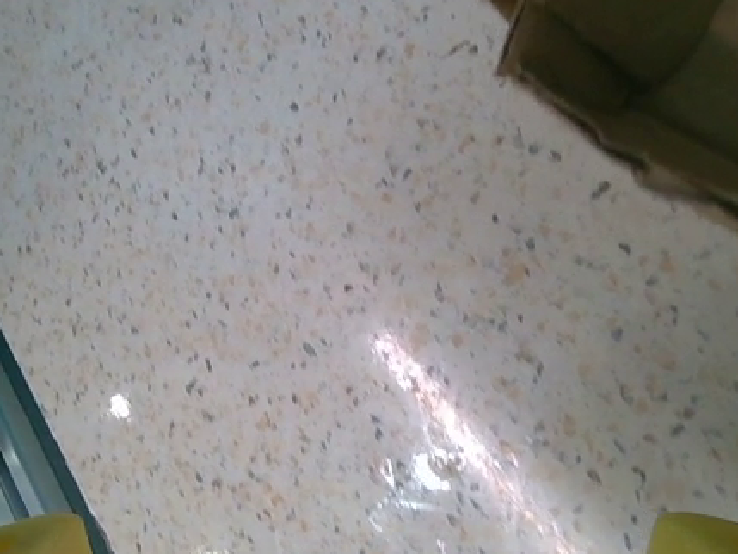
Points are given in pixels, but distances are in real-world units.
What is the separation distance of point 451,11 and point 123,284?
0.442 feet

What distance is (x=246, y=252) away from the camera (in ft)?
0.622

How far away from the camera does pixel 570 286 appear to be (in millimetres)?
138

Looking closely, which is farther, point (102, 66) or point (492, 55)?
point (102, 66)

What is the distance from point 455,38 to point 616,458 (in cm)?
9.7

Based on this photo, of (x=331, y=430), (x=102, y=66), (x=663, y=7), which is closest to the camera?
(x=663, y=7)

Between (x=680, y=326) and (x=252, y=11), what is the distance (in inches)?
5.57

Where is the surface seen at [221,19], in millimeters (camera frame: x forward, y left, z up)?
(200, 44, 76)

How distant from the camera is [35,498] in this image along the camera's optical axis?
0.803 ft

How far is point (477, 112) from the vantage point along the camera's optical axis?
0.151 meters

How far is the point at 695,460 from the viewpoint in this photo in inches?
4.83

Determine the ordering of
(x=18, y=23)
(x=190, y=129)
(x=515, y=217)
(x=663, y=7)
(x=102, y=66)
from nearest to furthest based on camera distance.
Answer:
1. (x=663, y=7)
2. (x=515, y=217)
3. (x=190, y=129)
4. (x=102, y=66)
5. (x=18, y=23)

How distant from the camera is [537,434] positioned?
0.458 ft

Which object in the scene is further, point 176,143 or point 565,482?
point 176,143

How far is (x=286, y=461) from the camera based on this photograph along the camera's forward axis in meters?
0.177

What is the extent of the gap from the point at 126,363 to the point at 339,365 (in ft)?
0.284

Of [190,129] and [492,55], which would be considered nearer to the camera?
[492,55]

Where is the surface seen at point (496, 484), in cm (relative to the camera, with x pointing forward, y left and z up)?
(14.4, -2.7, -4.5)

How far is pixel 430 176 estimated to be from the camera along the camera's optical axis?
157 mm

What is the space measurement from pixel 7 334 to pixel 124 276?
7.8 cm

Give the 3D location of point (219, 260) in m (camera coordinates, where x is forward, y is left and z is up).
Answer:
(0.195, 0.043, 0.005)

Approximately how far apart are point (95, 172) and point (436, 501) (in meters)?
0.161

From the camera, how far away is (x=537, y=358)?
14.1cm
